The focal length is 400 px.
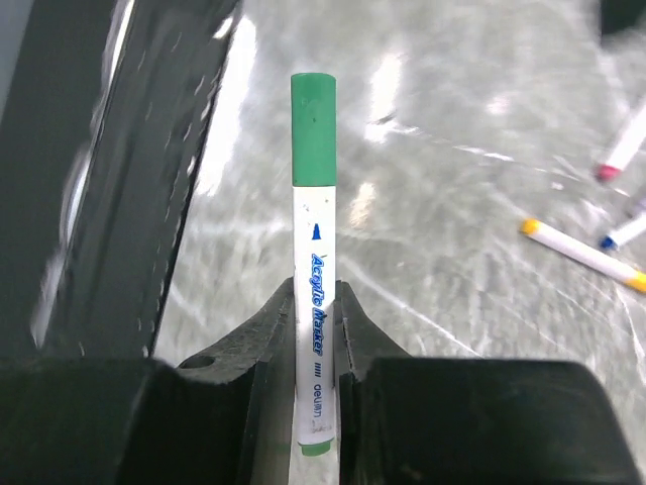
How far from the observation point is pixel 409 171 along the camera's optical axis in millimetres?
280

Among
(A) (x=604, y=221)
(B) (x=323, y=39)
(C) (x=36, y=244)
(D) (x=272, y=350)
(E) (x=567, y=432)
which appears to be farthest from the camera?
(A) (x=604, y=221)

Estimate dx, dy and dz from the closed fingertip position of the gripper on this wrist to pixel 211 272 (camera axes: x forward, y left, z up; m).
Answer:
(0.108, 0.072, -0.002)

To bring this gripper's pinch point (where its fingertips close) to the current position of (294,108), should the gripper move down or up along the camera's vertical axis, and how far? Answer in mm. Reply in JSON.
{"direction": "up", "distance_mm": 54}

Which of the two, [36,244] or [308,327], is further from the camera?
[36,244]

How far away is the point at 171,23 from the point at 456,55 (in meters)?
0.200

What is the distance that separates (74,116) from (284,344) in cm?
23.4

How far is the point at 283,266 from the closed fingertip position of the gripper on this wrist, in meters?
0.118

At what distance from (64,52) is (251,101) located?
0.118m

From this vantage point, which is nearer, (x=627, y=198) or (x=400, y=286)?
(x=400, y=286)

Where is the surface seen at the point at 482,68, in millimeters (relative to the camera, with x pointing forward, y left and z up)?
(291, -113, 127)

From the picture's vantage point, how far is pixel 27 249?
237 millimetres

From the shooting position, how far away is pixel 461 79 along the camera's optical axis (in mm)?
289

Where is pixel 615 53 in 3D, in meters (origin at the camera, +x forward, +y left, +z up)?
(0.309, -0.224, 0.147)

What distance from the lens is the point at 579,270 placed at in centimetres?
29.6

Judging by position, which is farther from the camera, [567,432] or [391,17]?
[391,17]

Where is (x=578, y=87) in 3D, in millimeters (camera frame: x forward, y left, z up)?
(303, -191, 118)

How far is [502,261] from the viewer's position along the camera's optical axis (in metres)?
0.287

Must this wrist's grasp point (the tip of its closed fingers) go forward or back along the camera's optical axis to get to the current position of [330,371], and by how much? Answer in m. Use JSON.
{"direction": "back", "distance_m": 0.027}

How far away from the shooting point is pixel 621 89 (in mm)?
308

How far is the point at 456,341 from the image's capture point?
0.916ft

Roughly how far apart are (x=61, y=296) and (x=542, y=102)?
1.174 ft

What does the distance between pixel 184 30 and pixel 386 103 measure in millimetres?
143

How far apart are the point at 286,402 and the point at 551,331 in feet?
0.854

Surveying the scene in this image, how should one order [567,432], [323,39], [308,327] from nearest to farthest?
[567,432], [308,327], [323,39]

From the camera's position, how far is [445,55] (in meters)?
0.288

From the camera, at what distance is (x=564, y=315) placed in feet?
0.960
